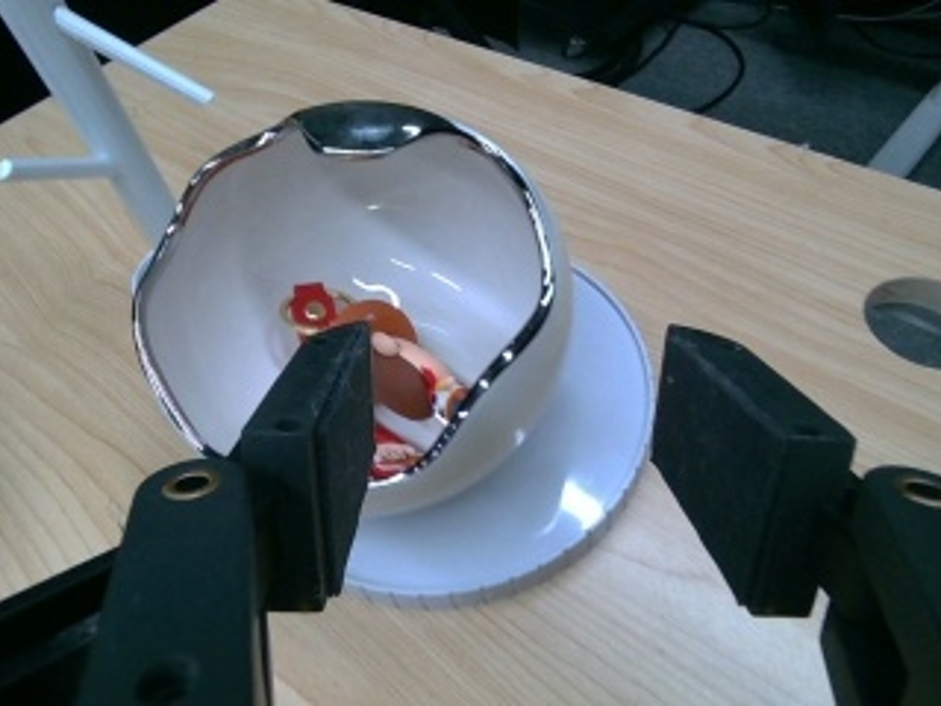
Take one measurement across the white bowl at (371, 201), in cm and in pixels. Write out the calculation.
Physical size ~ 13.5 cm
Edge pixels: (168, 226), (556, 374)
Size in pixels = sqrt((556 - 168)**2 + (374 - 226)**2) = 415 px
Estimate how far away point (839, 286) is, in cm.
28.0
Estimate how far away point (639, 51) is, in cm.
156.6
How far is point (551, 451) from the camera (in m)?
0.232
